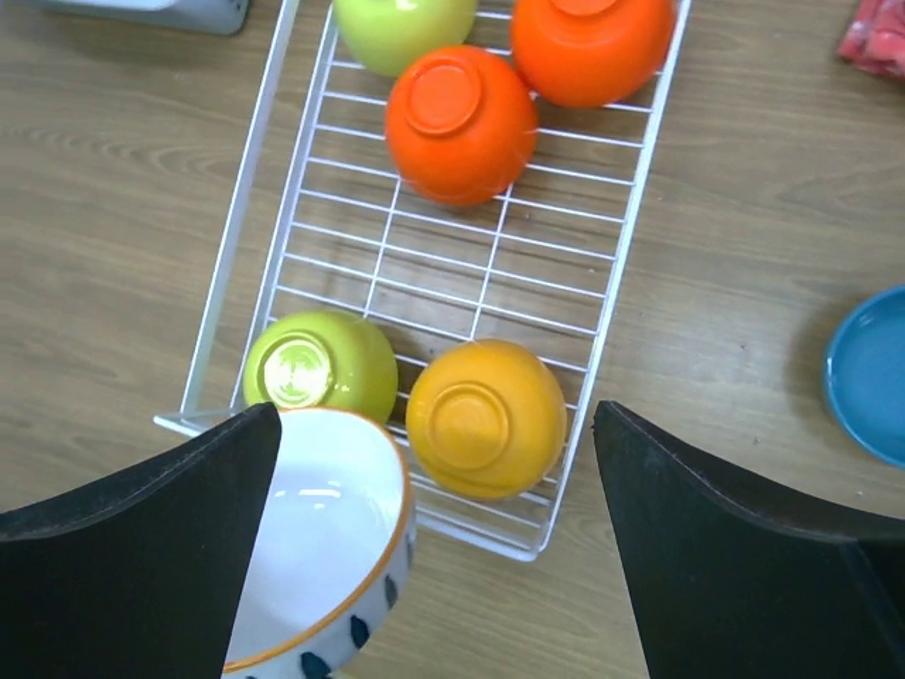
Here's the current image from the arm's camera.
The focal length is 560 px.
Q: to avoid bumping into the orange bowl located at (586,53), should the gripper go left or right?
A: left
Q: To line up with the blue bowl located at (866,354), should the gripper head left or head right?
A: right
Q: In the image, going from the orange bowl located at (586,53) to the blue bowl located at (866,354), is the direction up or down?
A: down
